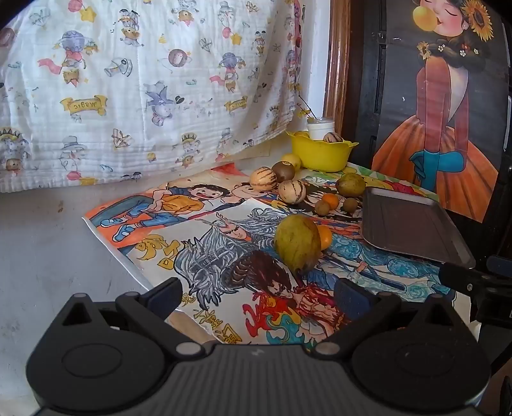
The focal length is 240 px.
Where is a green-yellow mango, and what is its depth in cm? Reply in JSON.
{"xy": [298, 244], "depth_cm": 23.8}
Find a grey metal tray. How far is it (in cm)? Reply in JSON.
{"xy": [410, 224], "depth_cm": 38.6}
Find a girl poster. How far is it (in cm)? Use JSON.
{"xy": [448, 128], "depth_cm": 66.6}
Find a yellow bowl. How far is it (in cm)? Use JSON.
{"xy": [322, 153], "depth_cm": 60.7}
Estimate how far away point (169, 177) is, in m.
0.44
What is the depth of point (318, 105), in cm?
75.5
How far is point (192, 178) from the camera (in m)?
0.48
